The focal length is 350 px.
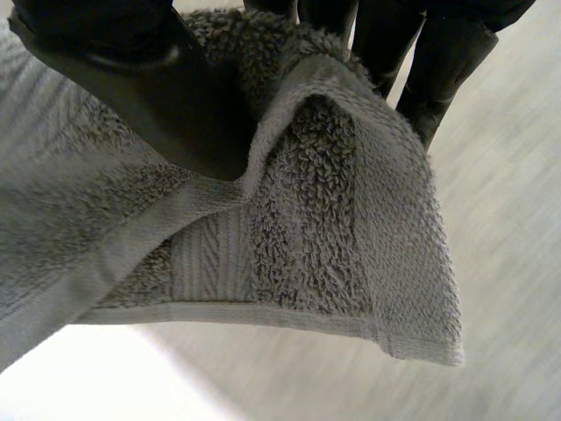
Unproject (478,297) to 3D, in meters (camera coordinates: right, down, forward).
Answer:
(0.296, 0.133, 0.506)

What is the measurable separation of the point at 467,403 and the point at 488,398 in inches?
1.19

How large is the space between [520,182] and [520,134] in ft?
0.232

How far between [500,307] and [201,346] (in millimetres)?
462

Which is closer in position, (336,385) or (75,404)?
(75,404)

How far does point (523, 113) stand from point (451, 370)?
39.4 centimetres

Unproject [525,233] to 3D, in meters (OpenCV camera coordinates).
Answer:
(0.361, 0.038, 0.498)

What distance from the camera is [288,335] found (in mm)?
541

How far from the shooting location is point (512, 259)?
500 mm

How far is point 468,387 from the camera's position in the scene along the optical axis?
50.7 cm

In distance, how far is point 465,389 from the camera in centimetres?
50.7

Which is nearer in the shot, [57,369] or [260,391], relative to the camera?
[57,369]

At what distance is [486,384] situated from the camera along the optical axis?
1.651ft

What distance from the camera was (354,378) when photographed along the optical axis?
1.731 feet

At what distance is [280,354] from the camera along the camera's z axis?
1.780ft

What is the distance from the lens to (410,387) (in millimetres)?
517

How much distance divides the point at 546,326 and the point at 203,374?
521 mm

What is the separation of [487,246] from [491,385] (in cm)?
20.4

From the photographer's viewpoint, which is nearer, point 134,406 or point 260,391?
point 134,406

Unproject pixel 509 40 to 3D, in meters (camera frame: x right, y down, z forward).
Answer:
(0.343, -0.246, 0.505)

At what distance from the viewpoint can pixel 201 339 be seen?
55.9cm
